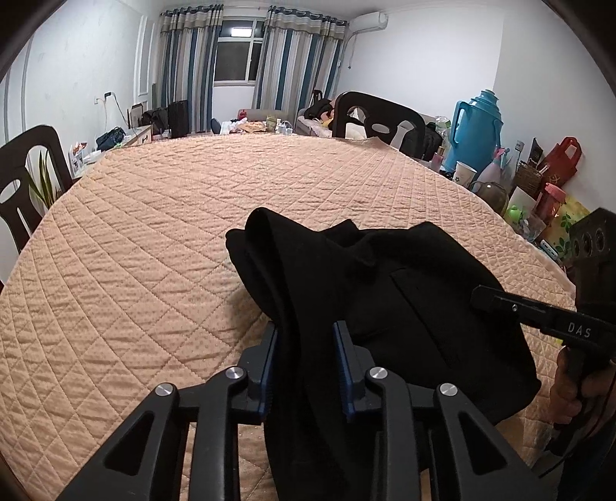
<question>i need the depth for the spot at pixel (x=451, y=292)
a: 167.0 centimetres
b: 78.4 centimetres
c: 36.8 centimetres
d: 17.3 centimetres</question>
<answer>d</answer>
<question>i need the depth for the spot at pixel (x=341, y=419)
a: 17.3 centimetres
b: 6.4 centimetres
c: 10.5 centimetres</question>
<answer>c</answer>
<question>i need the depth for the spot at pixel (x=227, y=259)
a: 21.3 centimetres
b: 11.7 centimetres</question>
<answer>a</answer>
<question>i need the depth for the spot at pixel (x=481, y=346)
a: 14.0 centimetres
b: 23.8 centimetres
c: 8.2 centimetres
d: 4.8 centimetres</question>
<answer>a</answer>
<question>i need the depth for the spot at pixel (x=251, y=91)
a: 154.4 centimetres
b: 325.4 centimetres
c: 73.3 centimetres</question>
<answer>b</answer>
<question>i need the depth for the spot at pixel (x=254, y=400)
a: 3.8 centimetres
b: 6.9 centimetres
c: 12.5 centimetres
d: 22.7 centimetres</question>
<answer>b</answer>
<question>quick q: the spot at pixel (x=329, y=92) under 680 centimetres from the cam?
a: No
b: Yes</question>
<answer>b</answer>
